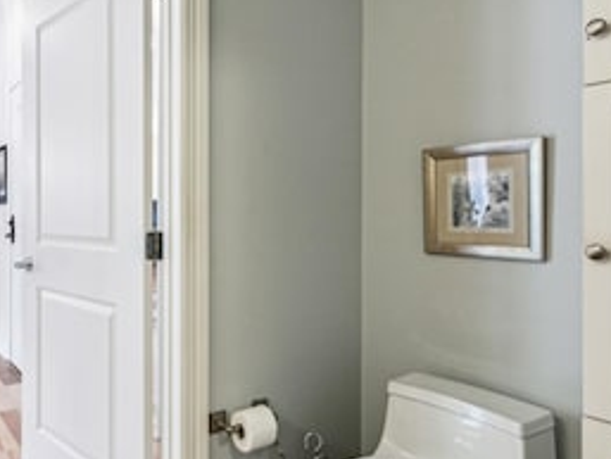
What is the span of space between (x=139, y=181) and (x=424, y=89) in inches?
38.8

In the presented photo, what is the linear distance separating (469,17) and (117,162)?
1.15 meters

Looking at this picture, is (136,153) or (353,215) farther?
(353,215)

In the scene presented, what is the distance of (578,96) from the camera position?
156cm

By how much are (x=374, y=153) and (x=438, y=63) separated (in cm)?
35

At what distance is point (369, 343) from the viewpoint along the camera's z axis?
201cm

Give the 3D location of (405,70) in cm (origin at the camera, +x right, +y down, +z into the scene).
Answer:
(29, -54, 192)

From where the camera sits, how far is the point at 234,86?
5.17ft

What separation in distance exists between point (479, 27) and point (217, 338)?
1.21 m

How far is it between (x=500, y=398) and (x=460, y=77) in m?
0.94

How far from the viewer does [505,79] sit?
1695mm

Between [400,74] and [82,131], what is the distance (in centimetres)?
110

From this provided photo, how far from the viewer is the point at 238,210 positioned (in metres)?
1.61

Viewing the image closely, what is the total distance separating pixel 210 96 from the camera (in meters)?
1.50

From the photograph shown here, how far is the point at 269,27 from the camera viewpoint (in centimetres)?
168

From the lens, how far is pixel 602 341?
118cm

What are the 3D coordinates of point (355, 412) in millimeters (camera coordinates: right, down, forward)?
(134, 657, 2008)

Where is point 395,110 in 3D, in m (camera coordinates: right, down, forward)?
(0.26, -0.41, 1.94)

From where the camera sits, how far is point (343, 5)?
1942 millimetres

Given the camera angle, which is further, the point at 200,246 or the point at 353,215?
the point at 353,215
